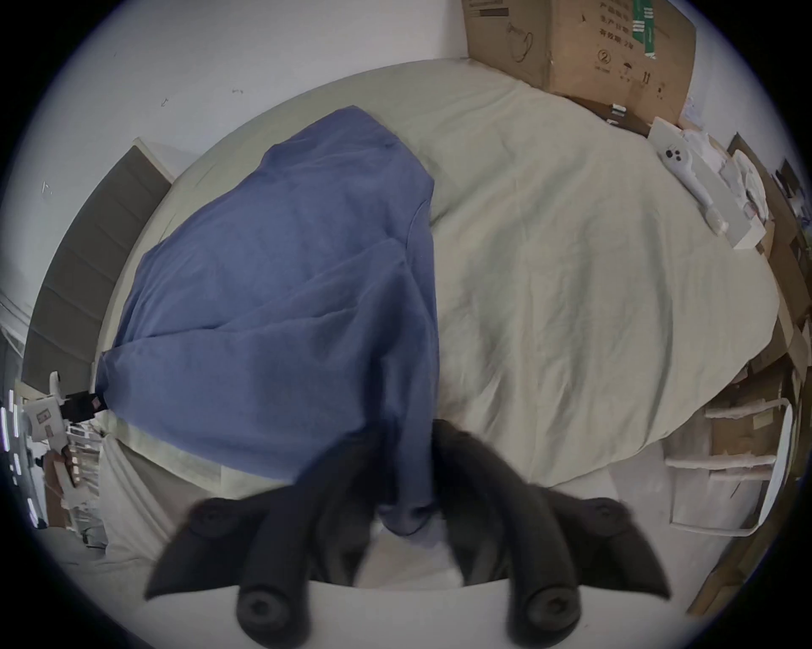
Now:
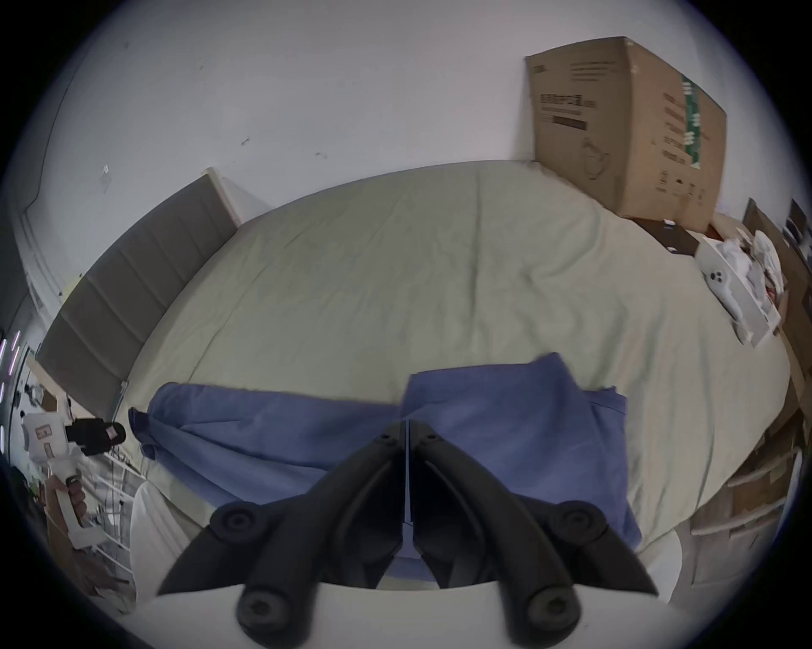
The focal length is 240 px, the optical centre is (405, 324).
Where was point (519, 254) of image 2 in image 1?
[391, 122]
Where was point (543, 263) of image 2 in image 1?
[415, 124]
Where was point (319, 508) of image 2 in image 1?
on the gripper
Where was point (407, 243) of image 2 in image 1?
hidden
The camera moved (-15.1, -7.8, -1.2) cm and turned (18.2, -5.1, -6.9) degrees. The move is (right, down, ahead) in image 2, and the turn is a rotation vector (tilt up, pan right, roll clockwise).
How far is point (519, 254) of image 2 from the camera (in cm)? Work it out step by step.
Same point in image 1: (391, 122)
Lens distortion: too large to triangulate
Depth by eye ≈ 35.6 cm
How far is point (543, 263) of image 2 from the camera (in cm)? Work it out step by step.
Same point in image 1: (415, 124)
Lens distortion: too large to triangulate
Depth by eye ≈ 33.1 cm
